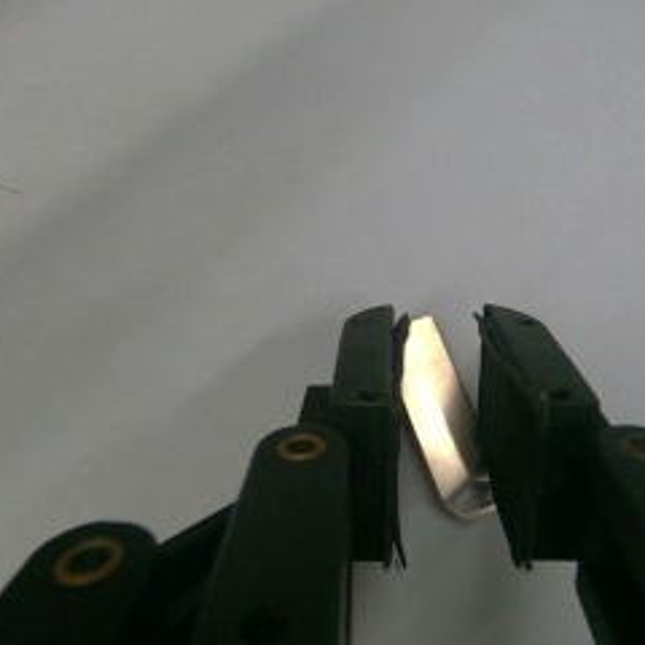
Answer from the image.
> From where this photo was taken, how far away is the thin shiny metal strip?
Roughly 9.3 cm
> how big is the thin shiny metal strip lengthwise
Roughly 3.7 cm
